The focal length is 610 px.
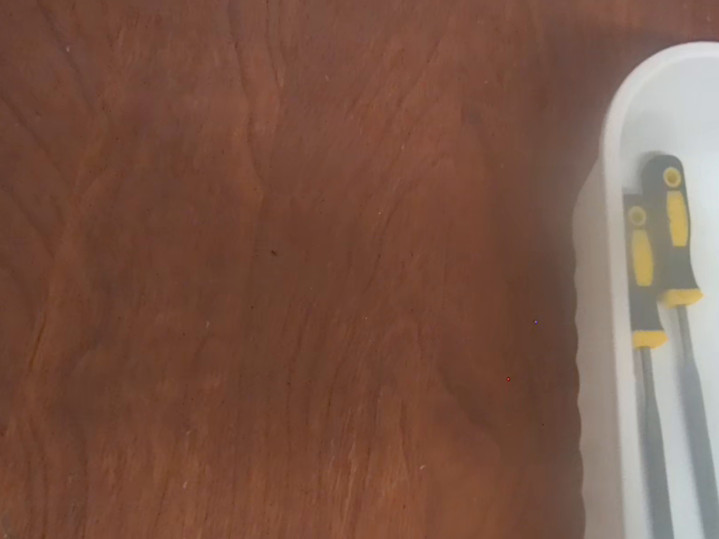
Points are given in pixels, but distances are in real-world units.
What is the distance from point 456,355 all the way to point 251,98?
0.132 metres

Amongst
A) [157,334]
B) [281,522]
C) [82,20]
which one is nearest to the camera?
[281,522]

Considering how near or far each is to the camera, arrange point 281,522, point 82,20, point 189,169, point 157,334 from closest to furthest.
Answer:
point 281,522
point 157,334
point 189,169
point 82,20

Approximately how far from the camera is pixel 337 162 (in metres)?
0.261

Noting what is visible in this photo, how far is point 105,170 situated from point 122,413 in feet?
0.288

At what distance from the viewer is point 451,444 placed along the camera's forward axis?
0.225 m

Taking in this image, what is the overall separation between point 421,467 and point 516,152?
0.432 feet

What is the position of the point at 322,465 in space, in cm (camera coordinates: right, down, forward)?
(-1.1, 6.7, 22.5)

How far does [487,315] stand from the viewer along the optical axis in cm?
24.0

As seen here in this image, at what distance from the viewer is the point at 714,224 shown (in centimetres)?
24.7

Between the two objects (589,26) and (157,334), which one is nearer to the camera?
(157,334)

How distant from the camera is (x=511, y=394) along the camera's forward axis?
23.0 cm

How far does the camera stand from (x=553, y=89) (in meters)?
0.272

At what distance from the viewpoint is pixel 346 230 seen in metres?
0.252

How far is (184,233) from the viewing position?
0.253 meters

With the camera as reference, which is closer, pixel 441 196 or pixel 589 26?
pixel 441 196

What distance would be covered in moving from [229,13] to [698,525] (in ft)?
0.916

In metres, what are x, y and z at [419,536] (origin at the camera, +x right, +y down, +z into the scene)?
(0.023, 0.091, 0.216)

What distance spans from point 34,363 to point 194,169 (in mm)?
85

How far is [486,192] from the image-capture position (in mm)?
256

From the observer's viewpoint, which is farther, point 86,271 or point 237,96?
point 237,96

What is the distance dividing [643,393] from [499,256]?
0.261ft

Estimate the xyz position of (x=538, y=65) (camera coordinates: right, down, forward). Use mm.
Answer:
(85, -90, 276)
